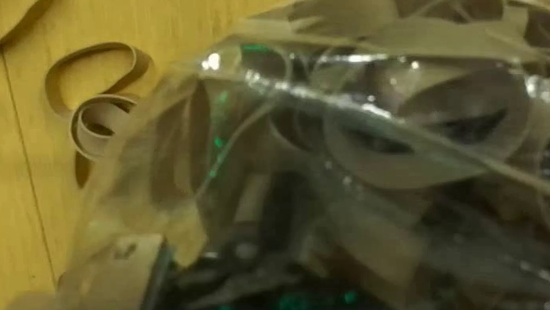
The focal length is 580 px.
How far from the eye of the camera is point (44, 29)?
28.6 centimetres

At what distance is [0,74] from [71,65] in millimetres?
33

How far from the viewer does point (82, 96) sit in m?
0.30

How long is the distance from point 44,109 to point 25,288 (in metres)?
0.10

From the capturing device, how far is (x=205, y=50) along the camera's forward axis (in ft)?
0.88

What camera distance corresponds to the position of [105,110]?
0.961 ft

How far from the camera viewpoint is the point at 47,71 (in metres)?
0.29

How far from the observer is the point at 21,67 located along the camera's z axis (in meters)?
0.29

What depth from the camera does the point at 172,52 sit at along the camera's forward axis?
28.3cm

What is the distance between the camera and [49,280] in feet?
1.09

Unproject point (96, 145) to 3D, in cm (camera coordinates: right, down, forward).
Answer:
(-8.6, -0.5, 30.0)

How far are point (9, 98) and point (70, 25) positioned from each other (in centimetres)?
4.9

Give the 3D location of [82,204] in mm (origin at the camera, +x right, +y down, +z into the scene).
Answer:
(-96, 25, 313)

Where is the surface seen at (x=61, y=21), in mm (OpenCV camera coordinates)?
(-97, -62, 284)

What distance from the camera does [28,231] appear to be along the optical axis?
1.063ft
